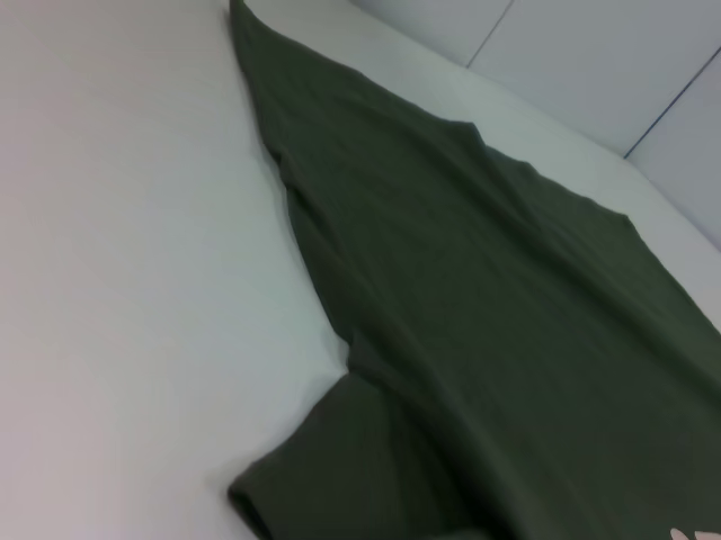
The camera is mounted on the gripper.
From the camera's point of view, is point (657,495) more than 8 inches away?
Yep.
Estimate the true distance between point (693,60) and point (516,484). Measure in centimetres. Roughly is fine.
Around 105 centimetres, point to point.
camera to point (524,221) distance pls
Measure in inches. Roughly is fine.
It's 23 inches away.
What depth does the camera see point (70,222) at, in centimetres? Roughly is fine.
Point (70,222) sits about 26 centimetres away.
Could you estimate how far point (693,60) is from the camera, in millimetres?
Close to 1108 millimetres.
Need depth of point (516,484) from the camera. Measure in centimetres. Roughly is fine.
27 centimetres.
